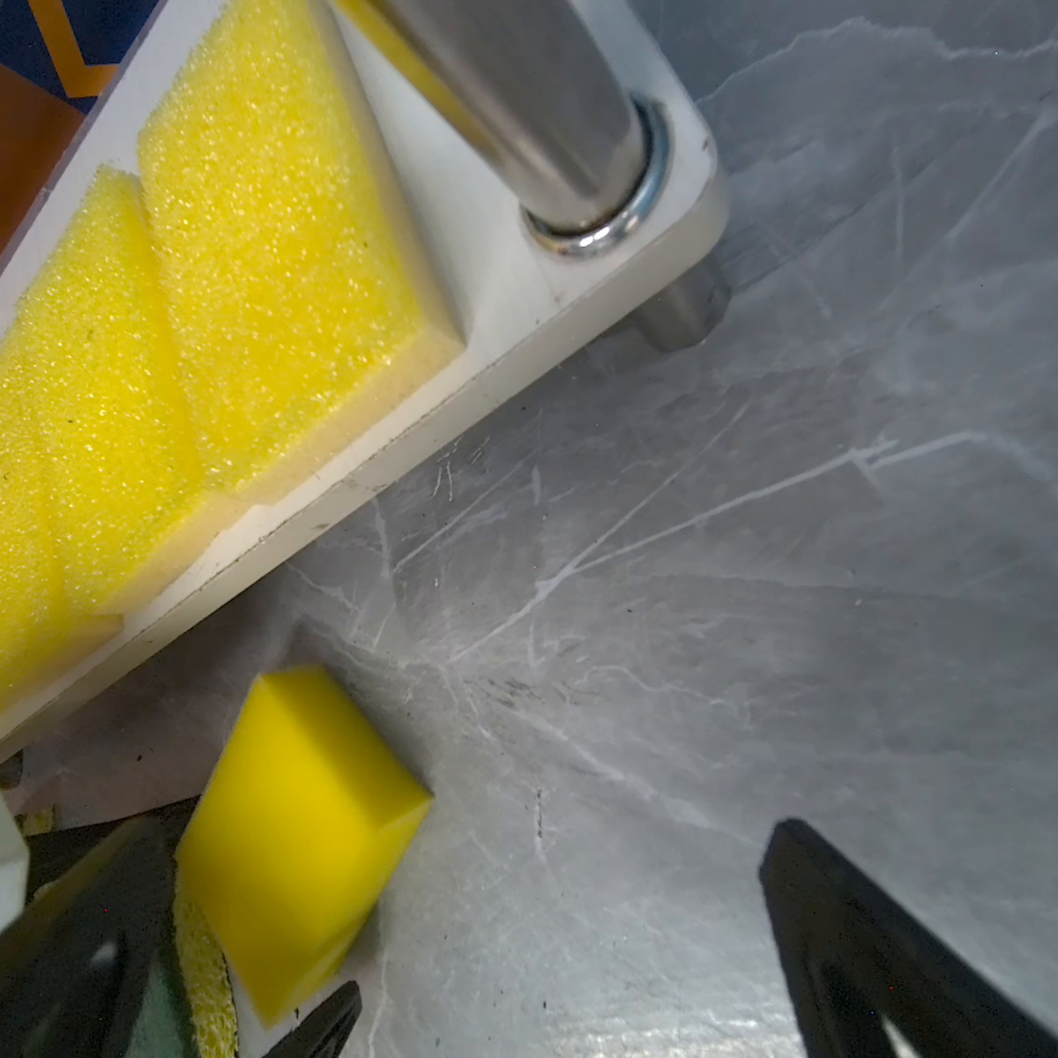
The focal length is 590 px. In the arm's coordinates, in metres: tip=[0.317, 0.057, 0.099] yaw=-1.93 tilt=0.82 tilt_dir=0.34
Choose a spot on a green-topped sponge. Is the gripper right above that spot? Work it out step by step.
Green-topped sponge: pixel (193, 970)
Where the gripper would land: (641, 738)
Error right in the picture ≈ -0.185 m
Error up in the picture ≈ -0.105 m
Picture right, in the arm's axes = (cos(yaw), sin(yaw)) = (cos(-1.93), sin(-1.93)) = (-0.352, -0.936)
Picture up, in the arm's axes = (-sin(yaw), cos(yaw)) = (0.936, -0.352)
Move = error right × picture right + error up × picture up = -0.185 × (-0.352, -0.936) + (-0.105) × (0.936, -0.352) = (-0.033, 0.210) m
New position = tip + move = (0.317, 0.057) + (-0.033, 0.210) = (0.284, 0.267) m
Distance to move = √((-0.033)² + 0.210²) = 0.213 m
Lined up (within 0.02 m)? 0.213 ≥ 0.02, so no
